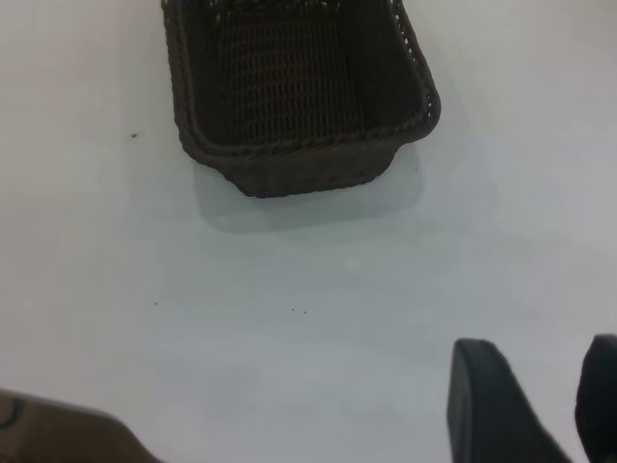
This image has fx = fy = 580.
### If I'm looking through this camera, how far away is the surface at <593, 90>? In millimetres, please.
592 millimetres

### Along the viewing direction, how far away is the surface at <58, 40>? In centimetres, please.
60.7 centimetres

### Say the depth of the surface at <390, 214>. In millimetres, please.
513 millimetres

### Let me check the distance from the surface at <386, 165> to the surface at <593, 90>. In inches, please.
10.2 inches

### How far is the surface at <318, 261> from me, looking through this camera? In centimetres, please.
48.8 centimetres

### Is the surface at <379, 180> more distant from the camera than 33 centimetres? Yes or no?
Yes

